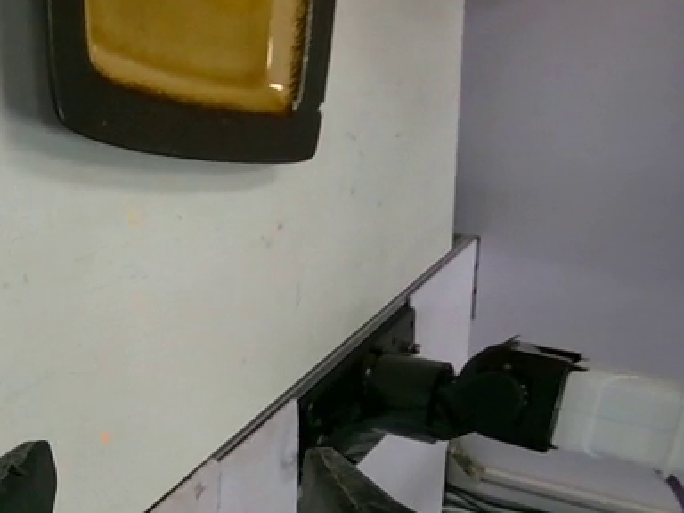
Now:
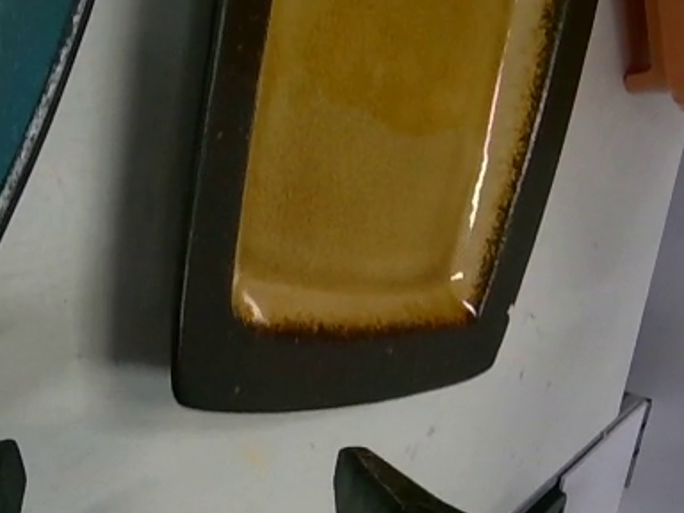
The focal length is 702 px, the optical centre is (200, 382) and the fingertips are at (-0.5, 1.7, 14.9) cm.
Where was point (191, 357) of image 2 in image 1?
[64, 85]
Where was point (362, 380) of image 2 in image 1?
[204, 141]
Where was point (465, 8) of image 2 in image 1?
out of view
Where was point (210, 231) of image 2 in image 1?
[63, 0]
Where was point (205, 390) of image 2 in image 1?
[78, 115]
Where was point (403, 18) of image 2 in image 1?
out of view
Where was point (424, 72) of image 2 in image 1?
out of view
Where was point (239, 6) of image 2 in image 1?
out of view
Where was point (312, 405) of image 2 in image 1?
[166, 151]
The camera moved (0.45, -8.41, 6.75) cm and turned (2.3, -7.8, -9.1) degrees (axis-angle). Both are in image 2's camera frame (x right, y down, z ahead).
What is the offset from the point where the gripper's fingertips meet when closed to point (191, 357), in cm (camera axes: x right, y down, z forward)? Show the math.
Match in image 1: (64, 85)
Lens distortion: small
With the camera's turn undone = (64, 85) rotated by (-2.3, 7.8, 9.1) degrees = (207, 111)
Disparity in y = 111 - 357 = -246 px
Pixels from centre = 111 - 382 = -271 px
Depth = (focal length × move down - pixels from centre × move ahead) / disparity = (702 × (-8.41) - (-271) × 6.75) / (-246) = (-5903.82 - (-1829.25)) / (-246) = -4074.57 / (-246) = 16.6 cm
Right of the camera = (x - centre x) × depth / focal length = (191 - 200) × 16.6 / 702 = -0.2 cm
Down from the camera = (y - centre y) × depth / focal length = (357 - 382) × 16.6 / 702 = -0.6 cm
From the fingertips = (right, down, depth) - fingertips = (-0.2, -0.6, 16.6) - (-0.5, 1.7, 14.9) = (0.3, -2.3, 1.7) cm
Between the fingers? no
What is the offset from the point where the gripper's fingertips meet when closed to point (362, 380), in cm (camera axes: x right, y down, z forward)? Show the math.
Match in image 1: (204, 141)
Lens distortion: small
With the camera's turn undone = (204, 141) rotated by (-2.3, 7.8, 9.1) degrees = (335, 180)
Disparity in y = 180 - 380 = -200 px
Pixels from centre = 180 - 382 = -202 px
Depth = (focal length × move down - pixels from centre × move ahead) / disparity = (702 × (-8.41) - (-202) × 6.75) / (-200) = (-5903.82 - (-1363.5)) / (-200) = -4540.32 / (-200) = 22.7 cm
Right of the camera = (x - centre x) × depth / focal length = (362 - 200) × 22.7 / 702 = 5.2 cm
Down from the camera = (y - centre y) × depth / focal length = (380 - 382) × 22.7 / 702 = -0.1 cm
From the fingertips = (right, down, depth) - fingertips = (5.2, -0.1, 22.7) - (-0.5, 1.7, 14.9) = (5.7, -1.8, 7.8) cm
Between the fingers? no
